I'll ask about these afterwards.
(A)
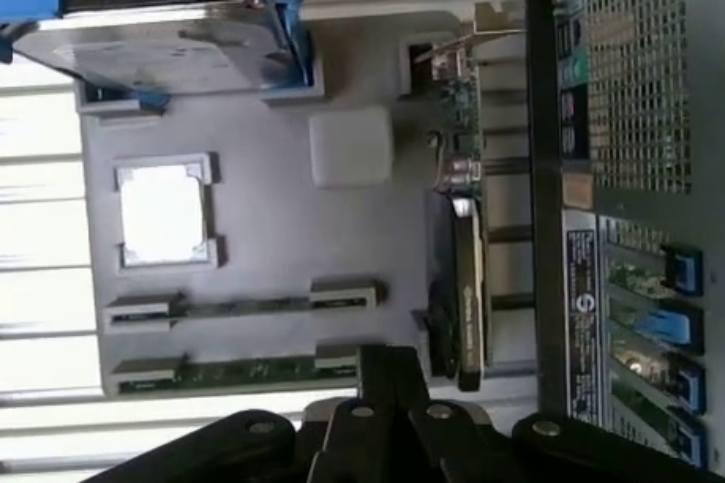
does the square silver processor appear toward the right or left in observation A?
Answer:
Left
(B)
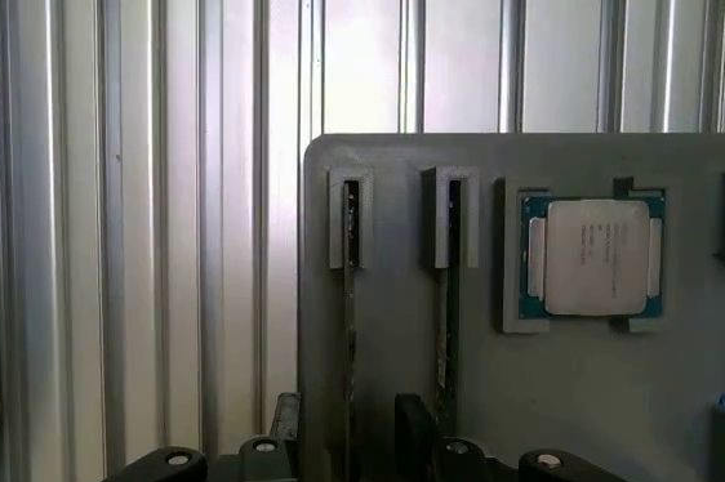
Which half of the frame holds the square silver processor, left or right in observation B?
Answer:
Right
